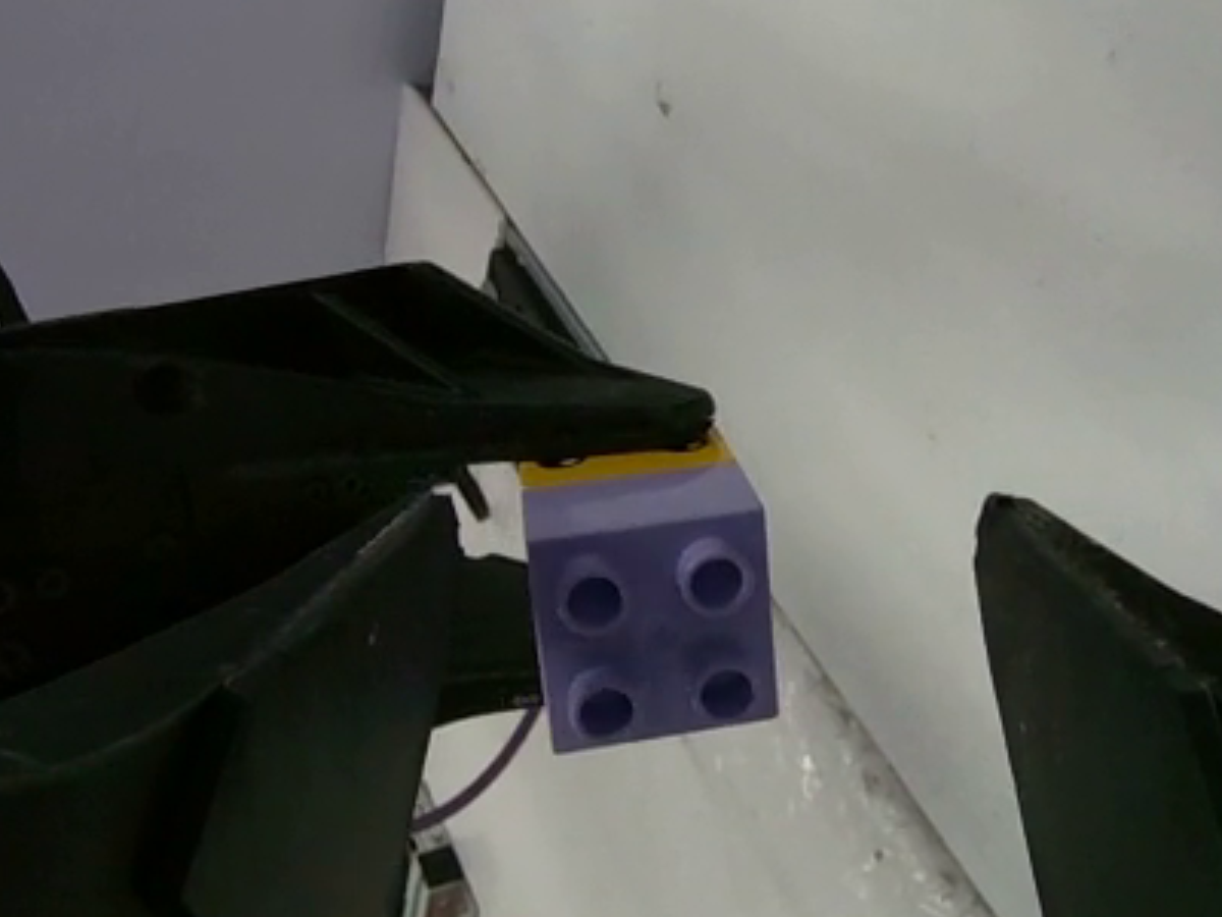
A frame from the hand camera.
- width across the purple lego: 3cm
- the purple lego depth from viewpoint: 16cm
